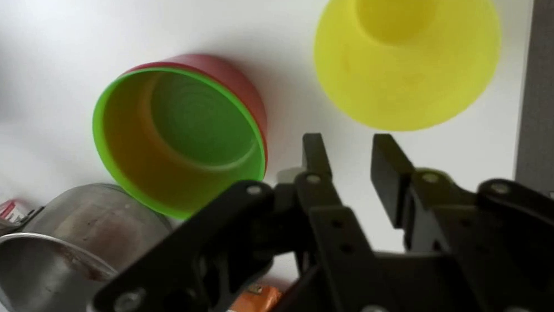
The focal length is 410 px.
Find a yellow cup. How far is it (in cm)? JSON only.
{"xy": [408, 34], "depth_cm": 24.8}
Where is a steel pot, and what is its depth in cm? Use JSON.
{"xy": [54, 254], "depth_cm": 40.4}
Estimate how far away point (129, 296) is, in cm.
8.1
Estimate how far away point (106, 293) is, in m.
0.08
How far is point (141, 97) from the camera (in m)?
0.30
